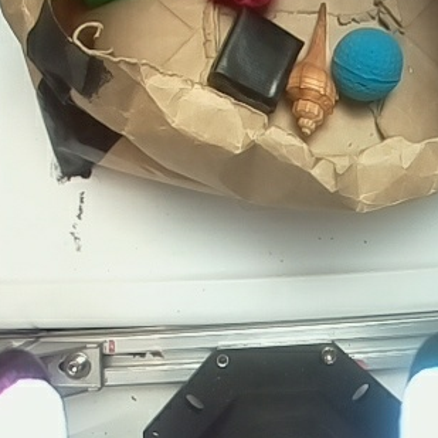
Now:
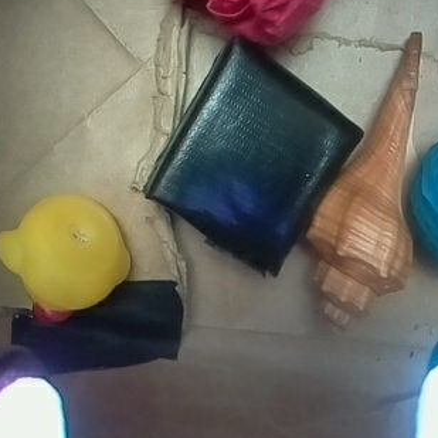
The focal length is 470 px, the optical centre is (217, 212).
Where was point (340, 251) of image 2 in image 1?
[302, 86]
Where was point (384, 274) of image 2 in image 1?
[322, 93]
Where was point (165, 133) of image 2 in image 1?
[212, 57]
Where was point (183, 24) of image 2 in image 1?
[214, 10]
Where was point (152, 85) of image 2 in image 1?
[202, 38]
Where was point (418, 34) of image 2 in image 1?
[324, 3]
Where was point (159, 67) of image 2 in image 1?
[205, 29]
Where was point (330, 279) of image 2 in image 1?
[300, 104]
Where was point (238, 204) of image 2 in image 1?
[253, 74]
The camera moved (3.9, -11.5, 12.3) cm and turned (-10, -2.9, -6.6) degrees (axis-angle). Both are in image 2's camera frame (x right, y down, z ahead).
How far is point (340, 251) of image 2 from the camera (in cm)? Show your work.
Same point in image 1: (302, 86)
Lens distortion: small
Without the rotation = (302, 86) rotated by (10, 2.9, 6.6) degrees = (353, 4)
Parallax in y = 4 - 251 = -247 px
Pixels from centre = 4 - 212 = -208 px
Depth = (focal length · move down - pixels from centre · move ahead) / parallax = (470 · (-11.5) - (-208) · 12.3) / (-247) = (-5405 - (-2558.4)) / (-247) = -2846.6 / (-247) = 11.5 cm
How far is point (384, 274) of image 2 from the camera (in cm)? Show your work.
Same point in image 1: (322, 93)
Lens distortion: small
Without the rotation = (322, 93) rotated by (10, 2.9, 6.6) degrees = (374, 14)
Parallax in y = 14 - 274 = -260 px
Pixels from centre = 14 - 212 = -198 px
Depth = (focal length · move down - pixels from centre · move ahead) / parallax = (470 · (-11.5) - (-198) · 12.3) / (-260) = (-5405 - (-2435.4)) / (-260) = -2969.6 / (-260) = 11.4 cm
